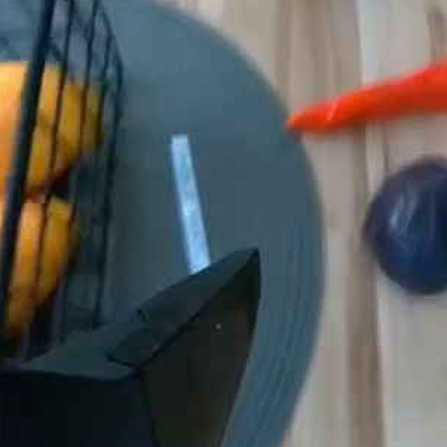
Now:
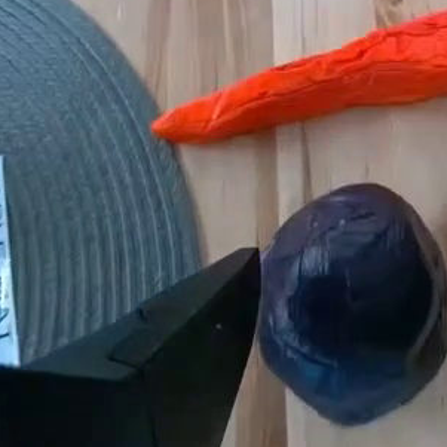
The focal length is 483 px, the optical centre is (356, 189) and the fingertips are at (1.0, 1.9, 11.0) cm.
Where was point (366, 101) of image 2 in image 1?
[426, 109]
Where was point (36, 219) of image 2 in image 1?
[213, 177]
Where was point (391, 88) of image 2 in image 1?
[443, 101]
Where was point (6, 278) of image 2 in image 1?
[197, 213]
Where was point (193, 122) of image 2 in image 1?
[314, 121]
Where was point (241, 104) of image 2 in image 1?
[347, 109]
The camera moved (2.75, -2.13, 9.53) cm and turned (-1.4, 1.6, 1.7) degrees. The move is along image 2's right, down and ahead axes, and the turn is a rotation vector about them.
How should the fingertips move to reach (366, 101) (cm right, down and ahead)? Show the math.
In image 1: (426, 109)
Lens distortion: small
Corrected for the turn = (426, 109) rotated by (1.4, -1.6, -1.7) degrees = (410, 95)
Shift in x = 410 - 366 = 44 px
Pixels from centre = 410 - 356 = 54 px
Depth = (focal length × move right - pixels from centre × move ahead) / shift = (483 × 2.75 - 54 × 9.53) / 44 = (1328.25 - 514.62) / 44 = 813.63 / 44 = 18.5 cm
Right of the camera = (x - centre x) × depth / focal length = (366 - 356) × 18.5 / 483 = 0.4 cm
Down from the camera = (y - centre y) × depth / focal length = (101 - 189) × 18.5 / 483 = -3.4 cm
From the fingertips = (right, down, depth) - fingertips = (0.4, -3.4, 18.5) - (1.0, 1.9, 11.0) = (-0.6, -5.3, 7.5) cm
Between the fingers? no
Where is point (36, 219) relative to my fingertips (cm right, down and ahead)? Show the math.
In image 1: (213, 177)
Lens distortion: small
Corrected for the turn = (213, 177) rotated by (1.4, -1.6, -1.7) degrees = (198, 170)
Shift in x = 198 - 36 = 162 px
Pixels from centre = 198 - 356 = -158 px
Depth = (focal length × move right - pixels from centre × move ahead) / shift = (483 × 2.75 - (-158) × 9.53) / 162 = (1328.25 - (-1505.74)) / 162 = 2833.99 / 162 = 17.5 cm
Right of the camera ≈ -11.8 cm
Down from the camera ≈ 1.1 cm
From the fingertips = (right, down, depth) - fingertips = (-11.8, 1.1, 17.5) - (1.0, 1.9, 11.0) = (-12.8, -0.8, 6.5) cm
Between the fingers? no
